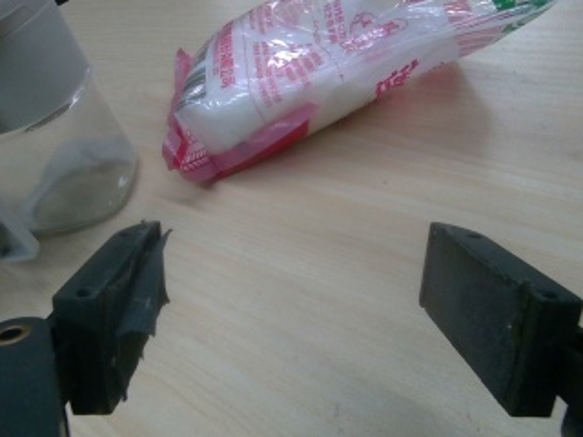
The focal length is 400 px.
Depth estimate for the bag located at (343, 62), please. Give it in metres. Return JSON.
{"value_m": 0.195}
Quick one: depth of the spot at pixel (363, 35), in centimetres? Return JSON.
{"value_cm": 20.7}
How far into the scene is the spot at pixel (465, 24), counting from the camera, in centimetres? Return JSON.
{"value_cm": 19.3}
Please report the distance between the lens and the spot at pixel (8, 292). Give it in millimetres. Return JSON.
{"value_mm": 195}
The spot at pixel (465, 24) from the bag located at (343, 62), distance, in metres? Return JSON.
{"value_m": 0.059}
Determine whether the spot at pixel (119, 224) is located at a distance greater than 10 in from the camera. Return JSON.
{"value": false}
